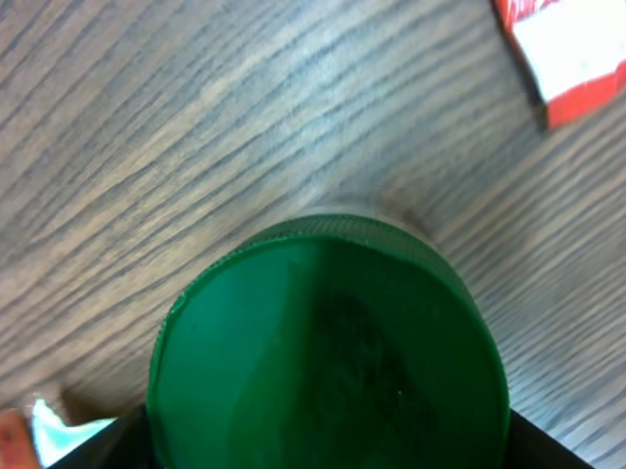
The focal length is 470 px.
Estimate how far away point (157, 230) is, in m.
0.168
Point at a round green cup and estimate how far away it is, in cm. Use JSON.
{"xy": [329, 395], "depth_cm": 8.3}
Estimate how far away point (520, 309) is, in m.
0.162
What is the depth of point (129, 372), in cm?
17.9
